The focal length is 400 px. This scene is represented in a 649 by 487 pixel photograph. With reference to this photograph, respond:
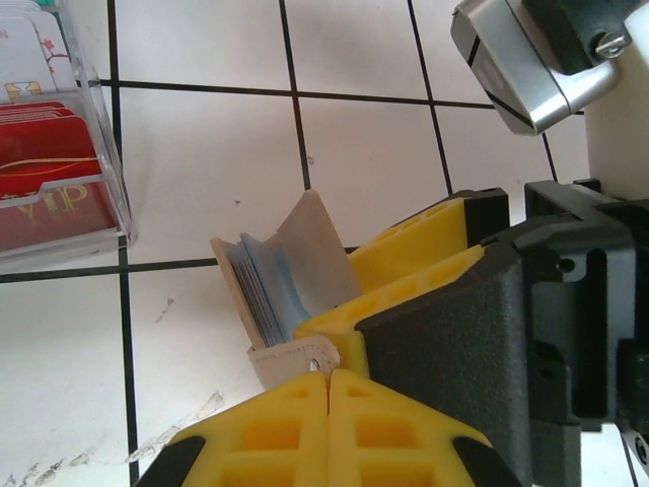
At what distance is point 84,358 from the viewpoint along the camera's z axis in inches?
7.04

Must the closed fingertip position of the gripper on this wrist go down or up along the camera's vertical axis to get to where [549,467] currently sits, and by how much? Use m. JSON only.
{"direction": "down", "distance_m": 0.020}

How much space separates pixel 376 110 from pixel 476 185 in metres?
0.086

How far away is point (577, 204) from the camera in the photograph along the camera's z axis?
0.109 m

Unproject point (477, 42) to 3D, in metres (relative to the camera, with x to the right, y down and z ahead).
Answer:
(0.044, -0.058, 0.112)

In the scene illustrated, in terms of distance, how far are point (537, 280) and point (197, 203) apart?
0.560 ft

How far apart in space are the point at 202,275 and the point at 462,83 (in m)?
0.231

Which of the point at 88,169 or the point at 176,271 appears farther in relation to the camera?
the point at 176,271

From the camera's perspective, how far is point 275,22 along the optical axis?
25.1 centimetres

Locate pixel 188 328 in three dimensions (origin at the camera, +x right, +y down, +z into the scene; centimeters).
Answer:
(-6.6, 4.0, 19.6)

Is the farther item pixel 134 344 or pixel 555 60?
pixel 134 344

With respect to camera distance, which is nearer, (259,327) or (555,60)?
(555,60)

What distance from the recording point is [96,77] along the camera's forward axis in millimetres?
207

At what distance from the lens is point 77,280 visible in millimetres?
185

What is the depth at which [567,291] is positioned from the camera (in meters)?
0.089

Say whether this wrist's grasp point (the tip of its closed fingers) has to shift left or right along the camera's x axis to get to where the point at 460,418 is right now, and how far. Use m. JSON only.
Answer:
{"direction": "right", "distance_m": 0.031}

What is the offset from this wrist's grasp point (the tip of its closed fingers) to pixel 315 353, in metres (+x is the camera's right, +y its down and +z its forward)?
(-0.003, -0.007, 0.007)

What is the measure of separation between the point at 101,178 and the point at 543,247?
15.9cm

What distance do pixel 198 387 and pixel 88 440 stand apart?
0.049 m

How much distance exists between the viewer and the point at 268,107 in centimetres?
23.7

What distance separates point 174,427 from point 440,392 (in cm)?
14.3

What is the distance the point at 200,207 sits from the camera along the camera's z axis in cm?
21.1

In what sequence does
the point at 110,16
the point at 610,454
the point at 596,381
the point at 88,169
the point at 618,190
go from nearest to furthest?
the point at 596,381
the point at 618,190
the point at 88,169
the point at 110,16
the point at 610,454

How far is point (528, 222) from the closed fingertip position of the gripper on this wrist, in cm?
6.5

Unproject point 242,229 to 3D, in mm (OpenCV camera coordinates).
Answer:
(-43, -9, 215)

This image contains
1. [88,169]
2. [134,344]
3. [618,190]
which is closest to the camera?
[618,190]

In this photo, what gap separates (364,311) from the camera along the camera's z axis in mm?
104
